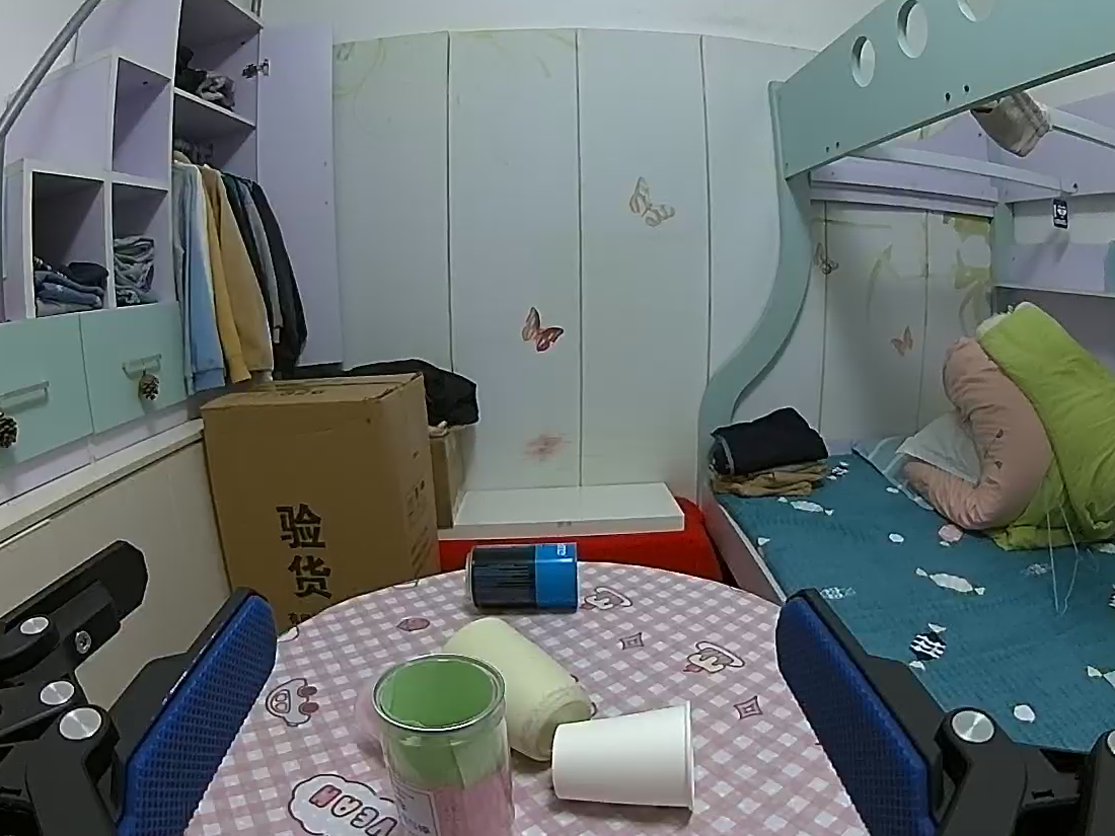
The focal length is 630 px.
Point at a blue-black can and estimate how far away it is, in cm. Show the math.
Pixel: (503, 576)
Edges: (467, 577), (576, 577)
Size in the image = 576 - 467 = 109 px
Actual size ≈ 10.7 cm
Distance = focal length × actual size / size in the image = 630 × 10.7 / 109 = 61.8 cm
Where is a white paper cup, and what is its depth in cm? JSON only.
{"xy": [615, 759], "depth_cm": 33.3}
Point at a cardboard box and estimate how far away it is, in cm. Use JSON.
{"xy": [317, 470], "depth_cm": 122.3}
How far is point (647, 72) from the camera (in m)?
1.687
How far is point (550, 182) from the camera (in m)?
1.774
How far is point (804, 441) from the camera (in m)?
1.629
